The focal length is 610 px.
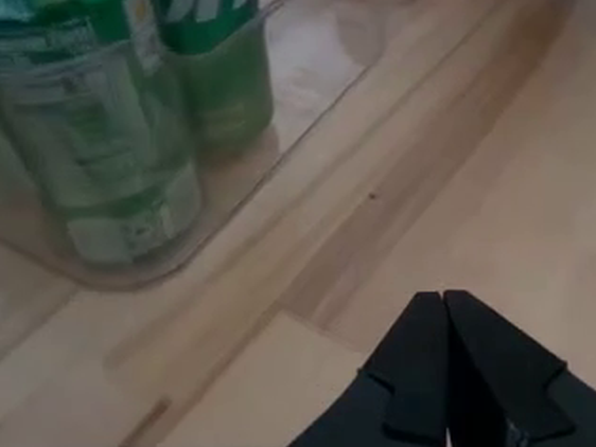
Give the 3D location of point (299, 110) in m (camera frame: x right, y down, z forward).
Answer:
(0.002, -0.059, 0.325)

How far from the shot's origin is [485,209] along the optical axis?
265 mm

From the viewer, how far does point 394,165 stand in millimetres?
289

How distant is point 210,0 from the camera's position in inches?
8.90

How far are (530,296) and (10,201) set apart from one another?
21.2cm

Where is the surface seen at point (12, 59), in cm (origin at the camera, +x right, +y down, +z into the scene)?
(-7.5, -4.4, 17.4)

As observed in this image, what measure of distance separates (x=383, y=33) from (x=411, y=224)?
0.530ft

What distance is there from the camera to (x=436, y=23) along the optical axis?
14.82 inches

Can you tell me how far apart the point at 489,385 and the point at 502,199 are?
21.3 cm

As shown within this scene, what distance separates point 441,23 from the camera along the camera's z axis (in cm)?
37.6

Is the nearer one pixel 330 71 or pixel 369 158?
pixel 369 158

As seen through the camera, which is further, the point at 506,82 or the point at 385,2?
the point at 385,2

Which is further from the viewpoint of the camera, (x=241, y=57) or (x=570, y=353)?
(x=241, y=57)

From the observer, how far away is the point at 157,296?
248mm

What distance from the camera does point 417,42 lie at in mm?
364

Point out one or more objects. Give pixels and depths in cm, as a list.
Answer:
- green cans (53, 57): 17.5 cm

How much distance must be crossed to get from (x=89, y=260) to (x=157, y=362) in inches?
1.82

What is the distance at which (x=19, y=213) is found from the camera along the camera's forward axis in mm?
269
